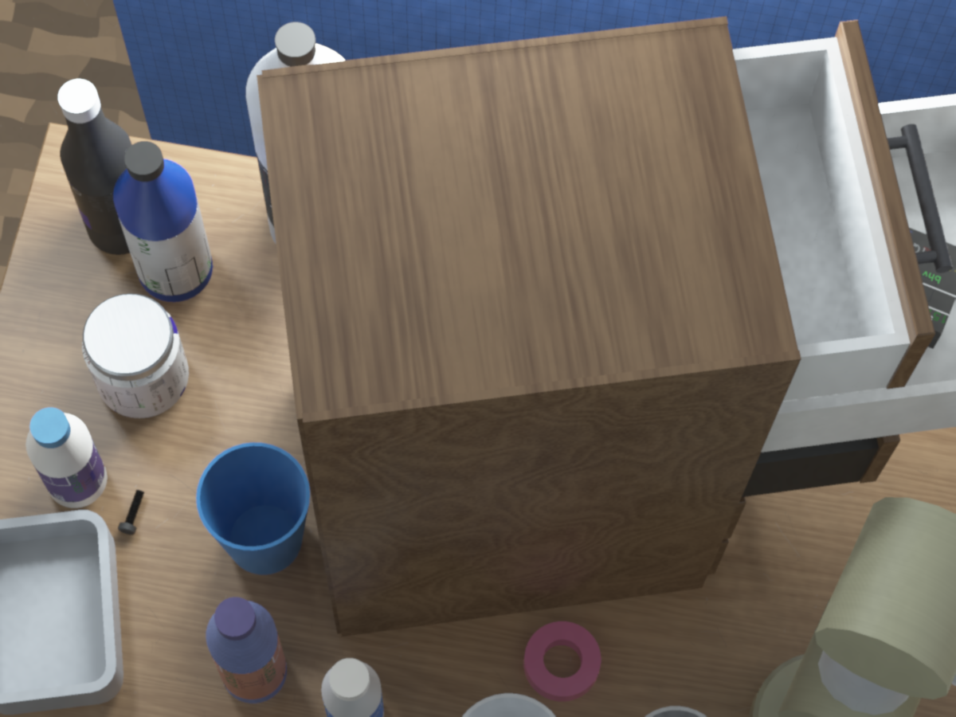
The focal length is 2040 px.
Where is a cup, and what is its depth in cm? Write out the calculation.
Location: (255, 505)
Edge pixels: (217, 455), (299, 549)
Apparent size = √((299 − 217)² + (549 − 455)²) = 125 px
Real size ≈ 10.5 cm
Distance = focal length × real size ÷ apparent size = 2040 × 10.5 ÷ 125 = 171.4 cm
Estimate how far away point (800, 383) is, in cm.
130.3
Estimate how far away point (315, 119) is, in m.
1.288
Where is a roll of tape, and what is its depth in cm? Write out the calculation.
Location: (569, 639)
Edge pixels: (562, 621), (562, 701)
Apparent size = 701 − 621 = 80 px
Real size ≈ 6.5 cm
Distance = focal length × real size ÷ apparent size = 2040 × 6.5 ÷ 80 = 165.8 cm
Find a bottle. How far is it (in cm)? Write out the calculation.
Location: (93, 163)
Edge pixels: (64, 168), (126, 166)
Apparent size = √((126 − 64)² + (168 − 166)²) = 62 px
Real size ≈ 5.1 cm
Distance = focal length × real size ÷ apparent size = 2040 × 5.1 ÷ 62 = 167.8 cm
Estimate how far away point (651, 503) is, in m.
1.461
